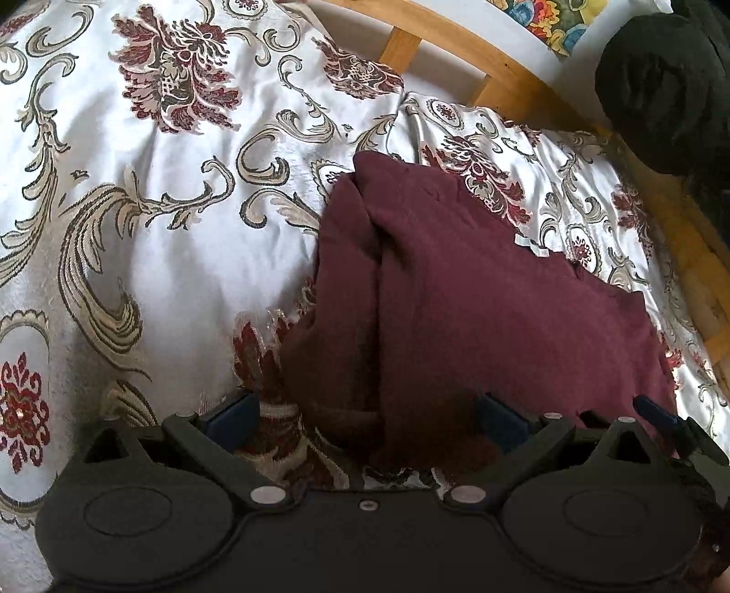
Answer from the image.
What depth would a depth sensor at the camera report for the point at (208,336)?

In camera coordinates, the point at (208,336) has a depth of 149 millimeters.

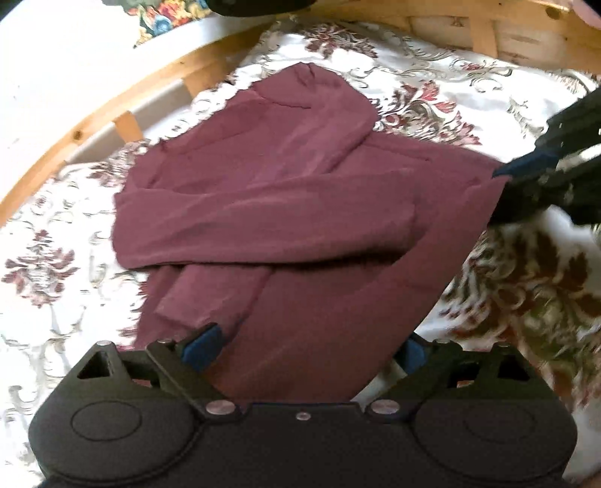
What depth would a depth sensor at the camera report for the point at (224,292)?

In camera coordinates, the point at (224,292) has a depth of 224 millimeters.

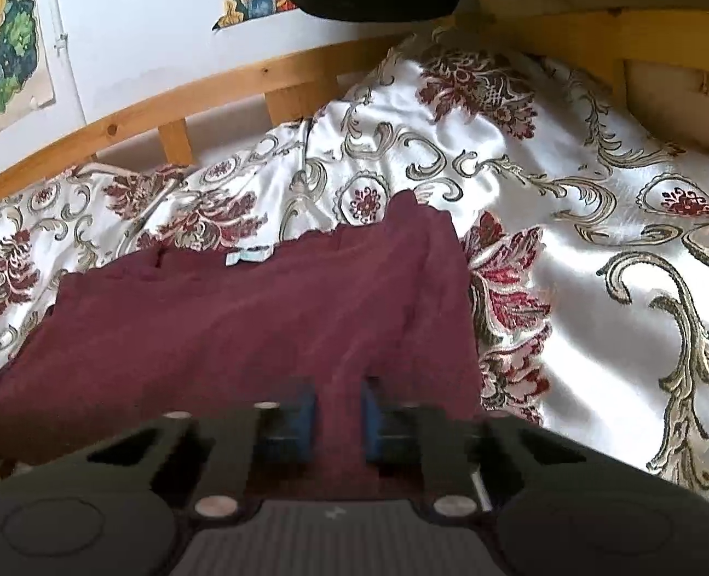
What depth would a depth sensor at the camera report for the point at (90,110)?

In camera coordinates, the point at (90,110) has a depth of 619 millimeters.

